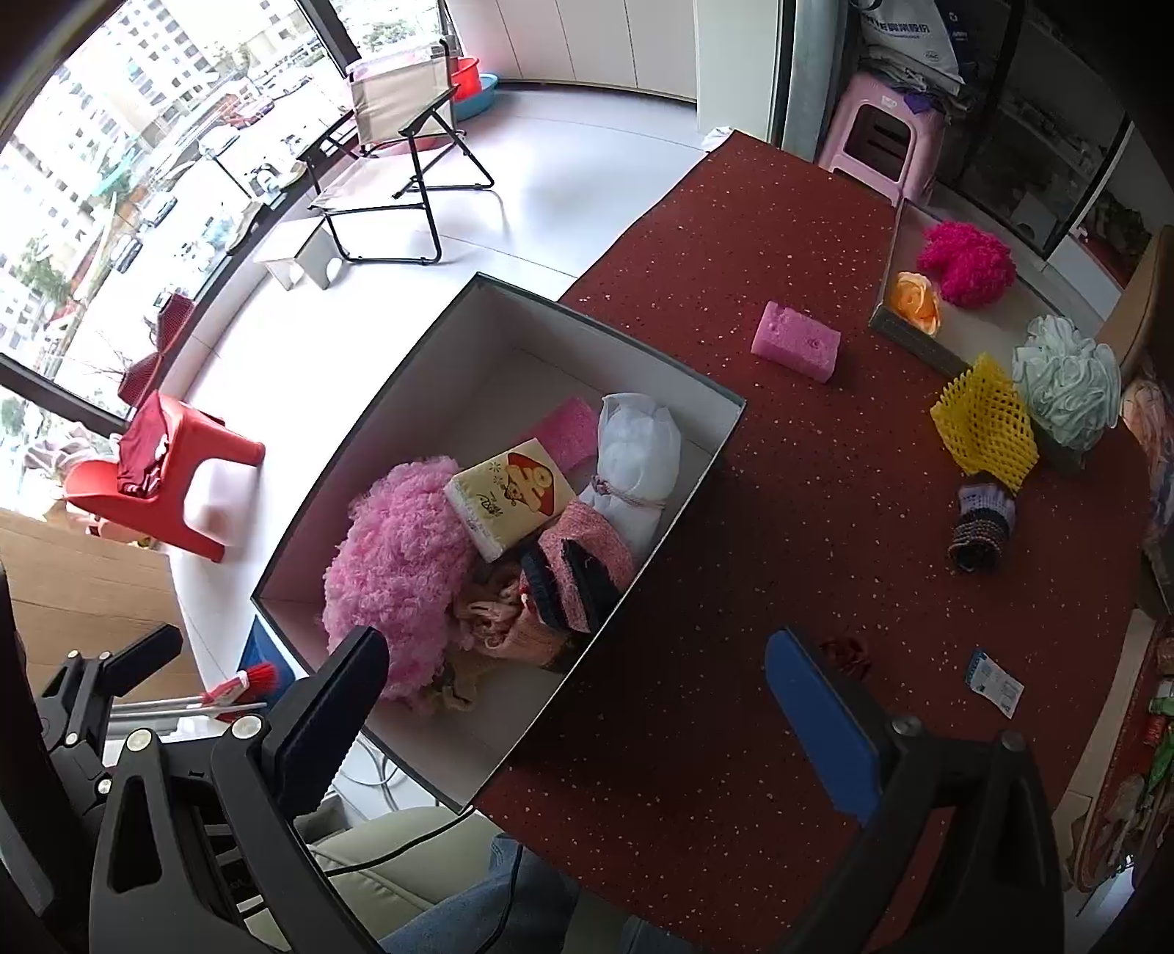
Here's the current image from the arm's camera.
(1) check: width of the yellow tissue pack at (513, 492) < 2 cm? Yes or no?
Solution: No
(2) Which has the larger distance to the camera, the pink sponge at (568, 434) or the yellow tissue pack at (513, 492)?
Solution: pink sponge
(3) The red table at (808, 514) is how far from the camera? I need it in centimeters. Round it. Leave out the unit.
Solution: 30
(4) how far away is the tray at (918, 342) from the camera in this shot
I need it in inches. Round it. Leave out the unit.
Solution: 12
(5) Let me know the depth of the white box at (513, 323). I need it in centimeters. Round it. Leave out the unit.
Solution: 33
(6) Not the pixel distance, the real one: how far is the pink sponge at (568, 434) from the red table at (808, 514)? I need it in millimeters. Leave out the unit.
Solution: 186
